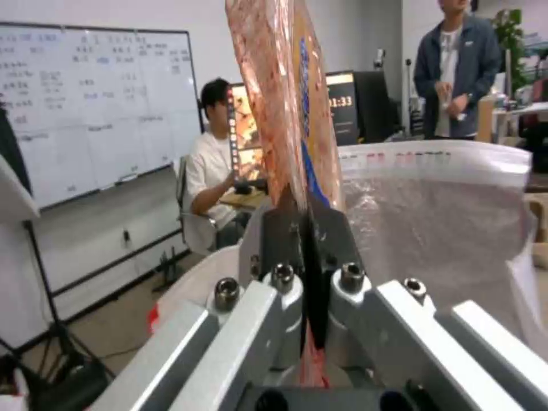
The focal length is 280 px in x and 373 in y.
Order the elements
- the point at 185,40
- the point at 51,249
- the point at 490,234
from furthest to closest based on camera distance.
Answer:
the point at 185,40 > the point at 51,249 > the point at 490,234

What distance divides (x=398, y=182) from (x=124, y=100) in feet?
8.883

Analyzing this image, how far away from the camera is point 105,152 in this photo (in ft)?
7.730

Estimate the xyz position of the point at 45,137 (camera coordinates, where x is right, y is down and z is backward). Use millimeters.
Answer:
(-1697, -387, -2038)

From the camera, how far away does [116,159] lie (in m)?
2.422

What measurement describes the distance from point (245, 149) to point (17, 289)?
2039 millimetres

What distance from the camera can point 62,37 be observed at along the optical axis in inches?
81.83

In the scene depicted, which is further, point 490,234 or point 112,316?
point 112,316

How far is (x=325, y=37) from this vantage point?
413.6cm

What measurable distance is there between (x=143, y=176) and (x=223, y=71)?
1324mm

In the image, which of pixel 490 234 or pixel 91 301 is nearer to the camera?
pixel 490 234

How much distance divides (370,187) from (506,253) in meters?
0.114

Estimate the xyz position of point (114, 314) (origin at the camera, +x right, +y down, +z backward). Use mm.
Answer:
(-1393, 700, -2401)

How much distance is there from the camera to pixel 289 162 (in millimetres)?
136

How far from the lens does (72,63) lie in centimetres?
214.1

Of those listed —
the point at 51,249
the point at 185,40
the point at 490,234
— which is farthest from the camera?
the point at 185,40

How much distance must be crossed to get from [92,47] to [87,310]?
1.674 metres

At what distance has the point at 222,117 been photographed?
1.930 meters

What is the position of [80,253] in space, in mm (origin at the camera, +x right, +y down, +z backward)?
(-1664, 299, -2356)

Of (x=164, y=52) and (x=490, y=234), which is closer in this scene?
(x=490, y=234)

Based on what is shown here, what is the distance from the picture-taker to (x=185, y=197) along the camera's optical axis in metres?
1.968

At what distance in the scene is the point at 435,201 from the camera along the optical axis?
0.831 ft

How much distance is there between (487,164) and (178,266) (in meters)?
2.997
